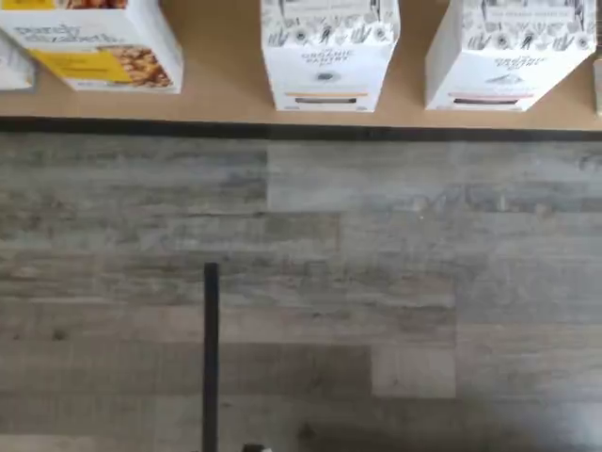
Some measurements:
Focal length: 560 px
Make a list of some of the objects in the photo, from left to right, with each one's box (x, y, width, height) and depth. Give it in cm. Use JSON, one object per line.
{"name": "white cardboard box", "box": [0, 0, 183, 93], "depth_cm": 56.1}
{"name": "white cardboard box", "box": [0, 32, 35, 58], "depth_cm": 65.9}
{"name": "white cardboard box", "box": [261, 0, 140, 112], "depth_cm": 52.8}
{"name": "white cardboard box", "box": [426, 0, 170, 111], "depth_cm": 51.6}

